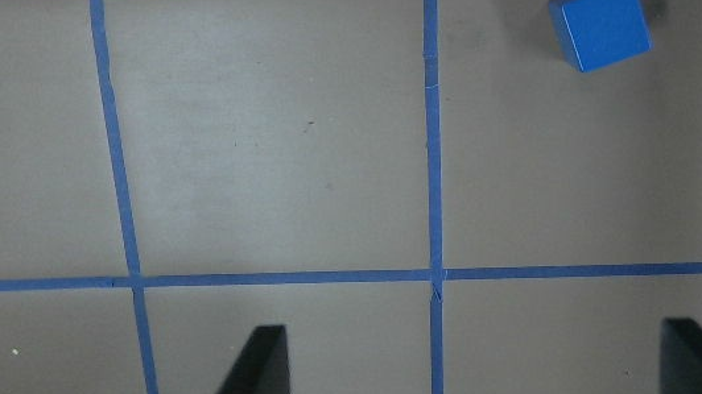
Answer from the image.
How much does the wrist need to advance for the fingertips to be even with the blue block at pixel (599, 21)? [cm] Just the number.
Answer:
25.2
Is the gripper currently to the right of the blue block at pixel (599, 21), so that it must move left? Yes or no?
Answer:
no
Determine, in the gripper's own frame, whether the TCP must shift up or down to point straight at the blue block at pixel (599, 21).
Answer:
up
